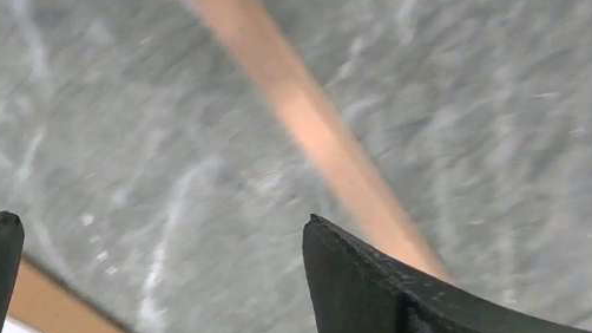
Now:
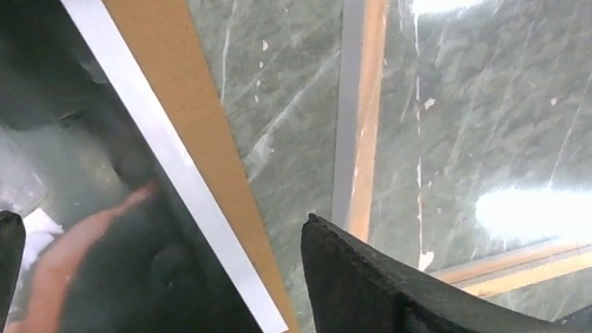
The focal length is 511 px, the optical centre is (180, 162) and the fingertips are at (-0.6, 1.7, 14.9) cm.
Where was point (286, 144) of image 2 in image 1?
[178, 299]
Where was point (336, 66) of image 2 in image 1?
[193, 199]
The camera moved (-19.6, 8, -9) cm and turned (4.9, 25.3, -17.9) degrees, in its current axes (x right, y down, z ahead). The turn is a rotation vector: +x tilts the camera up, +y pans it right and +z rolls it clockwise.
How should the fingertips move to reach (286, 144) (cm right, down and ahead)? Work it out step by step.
Match in image 1: (178, 299)
Lens distortion: small
Without the rotation = (178, 299) rotated by (-4.9, -25.3, 17.9) degrees = (-124, 321)
Shift in x = -124 - 286 = -410 px
Pixels from centre = -124 - 180 = -304 px
Depth = (focal length * move right - pixels from centre * move ahead) / shift = (511 * (-19.6) - (-304) * (-9)) / (-410) = (-10015.6 - 2736) / (-410) = -12751.6 / (-410) = 31.1 cm
Right of the camera = (x - centre x) * depth / focal length = (286 - 180) * 31.1 / 511 = 6.5 cm
Down from the camera = (y - centre y) * depth / focal length = (144 - 162) * 31.1 / 511 = -1.1 cm
From the fingertips = (right, down, depth) - fingertips = (6.5, -1.1, 31.1) - (-0.6, 1.7, 14.9) = (7.1, -2.8, 16.2) cm
Would the fingertips close on that exact spot? no
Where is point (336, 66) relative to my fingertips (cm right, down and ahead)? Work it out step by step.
Match in image 1: (193, 199)
Lens distortion: small
Without the rotation = (193, 199) rotated by (-4.9, -25.3, 17.9) degrees = (-65, 213)
Shift in x = -65 - 336 = -401 px
Pixels from centre = -65 - 180 = -245 px
Depth = (focal length * move right - pixels from centre * move ahead) / shift = (511 * (-19.6) - (-245) * (-9)) / (-401) = (-10015.6 - 2205) / (-401) = -12220.6 / (-401) = 30.5 cm
Right of the camera = (x - centre x) * depth / focal length = (336 - 180) * 30.5 / 511 = 9.3 cm
Down from the camera = (y - centre y) * depth / focal length = (66 - 162) * 30.5 / 511 = -5.7 cm
From the fingertips = (right, down, depth) - fingertips = (9.3, -5.7, 30.5) - (-0.6, 1.7, 14.9) = (9.9, -7.4, 15.6) cm
Would the fingertips close on that exact spot? no
